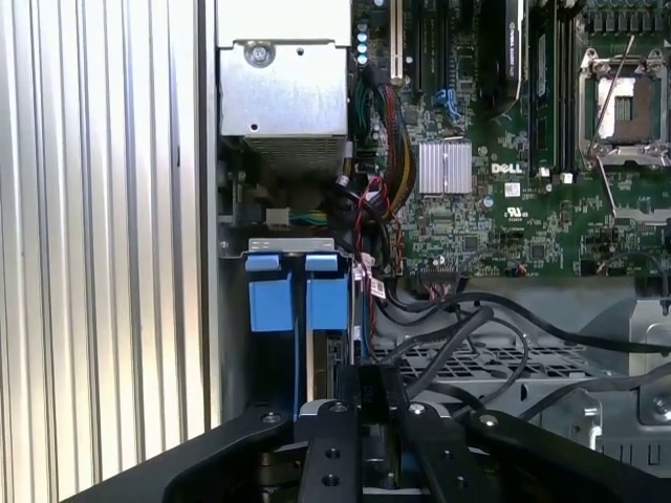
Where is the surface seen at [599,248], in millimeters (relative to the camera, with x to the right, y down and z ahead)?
(228, -7, 355)

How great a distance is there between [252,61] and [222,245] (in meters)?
0.09

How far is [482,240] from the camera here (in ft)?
1.16

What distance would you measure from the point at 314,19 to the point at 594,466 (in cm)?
20.6

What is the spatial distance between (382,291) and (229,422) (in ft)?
0.72

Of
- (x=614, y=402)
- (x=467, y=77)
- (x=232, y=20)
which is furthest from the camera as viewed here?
(x=467, y=77)

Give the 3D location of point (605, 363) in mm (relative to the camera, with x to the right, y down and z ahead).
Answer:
(194, 76, 294)

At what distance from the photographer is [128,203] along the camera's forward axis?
361 mm

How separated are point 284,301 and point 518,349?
23.7cm

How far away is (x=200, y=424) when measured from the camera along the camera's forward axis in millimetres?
367

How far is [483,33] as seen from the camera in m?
0.33

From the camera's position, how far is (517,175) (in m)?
0.35

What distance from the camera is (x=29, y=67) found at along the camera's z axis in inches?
14.01

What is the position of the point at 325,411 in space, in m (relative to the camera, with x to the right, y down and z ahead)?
(-0.002, 0.039, 0.103)

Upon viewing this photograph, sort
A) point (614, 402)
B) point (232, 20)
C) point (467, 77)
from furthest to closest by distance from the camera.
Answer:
point (467, 77) → point (614, 402) → point (232, 20)

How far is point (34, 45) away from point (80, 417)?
327 millimetres

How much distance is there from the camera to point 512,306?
36.0 cm

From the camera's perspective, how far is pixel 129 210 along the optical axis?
361 millimetres

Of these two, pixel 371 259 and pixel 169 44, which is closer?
pixel 371 259

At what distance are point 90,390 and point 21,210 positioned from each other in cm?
16.8

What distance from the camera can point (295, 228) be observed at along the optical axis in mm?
276

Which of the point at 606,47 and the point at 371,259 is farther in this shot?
the point at 606,47

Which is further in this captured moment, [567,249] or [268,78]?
[567,249]
